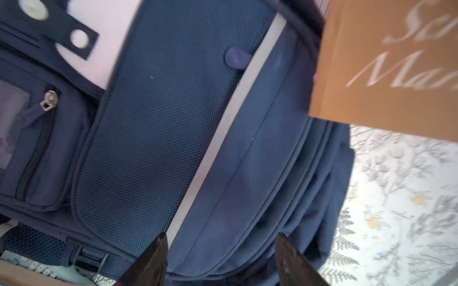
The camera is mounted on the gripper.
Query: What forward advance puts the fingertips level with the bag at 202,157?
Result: Around 49mm
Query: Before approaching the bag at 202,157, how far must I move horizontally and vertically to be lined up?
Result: 14mm to the left; 26mm up
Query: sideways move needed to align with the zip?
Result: 158mm to the left
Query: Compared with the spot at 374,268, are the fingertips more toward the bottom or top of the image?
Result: Top
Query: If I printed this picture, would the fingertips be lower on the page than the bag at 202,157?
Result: Yes
